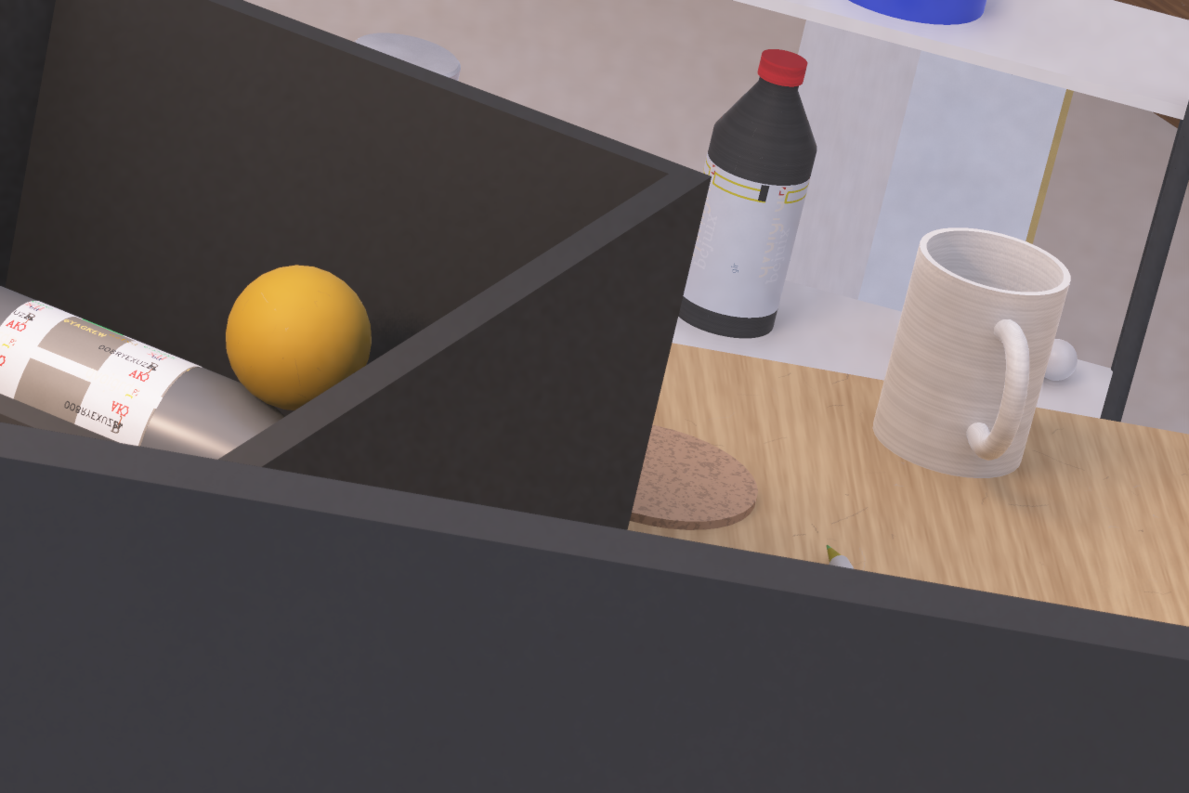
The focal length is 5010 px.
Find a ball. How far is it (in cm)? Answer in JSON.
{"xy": [296, 335], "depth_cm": 190.3}
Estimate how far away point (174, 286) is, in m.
2.048
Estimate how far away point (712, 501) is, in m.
2.070
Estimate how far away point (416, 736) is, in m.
1.309
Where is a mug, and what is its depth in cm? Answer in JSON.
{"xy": [971, 352], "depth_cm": 213.0}
